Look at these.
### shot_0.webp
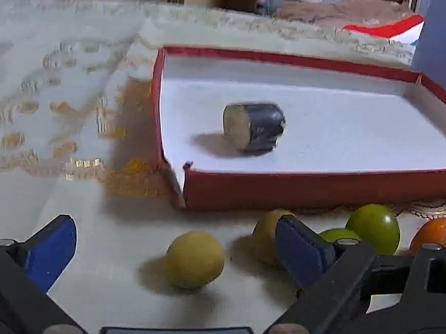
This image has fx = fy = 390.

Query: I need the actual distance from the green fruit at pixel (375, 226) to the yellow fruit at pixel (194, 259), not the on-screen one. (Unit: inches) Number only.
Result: 3.8
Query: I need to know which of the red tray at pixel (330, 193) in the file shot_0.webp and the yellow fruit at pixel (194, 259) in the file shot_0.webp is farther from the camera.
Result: red tray
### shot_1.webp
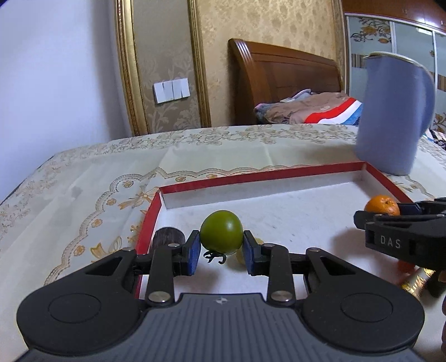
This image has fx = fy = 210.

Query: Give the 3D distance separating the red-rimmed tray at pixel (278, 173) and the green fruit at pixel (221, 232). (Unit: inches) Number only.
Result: 6.3
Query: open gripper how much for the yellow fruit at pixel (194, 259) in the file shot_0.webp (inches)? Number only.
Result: 1.2
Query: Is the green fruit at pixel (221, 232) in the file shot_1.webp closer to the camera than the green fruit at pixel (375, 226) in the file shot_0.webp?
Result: yes
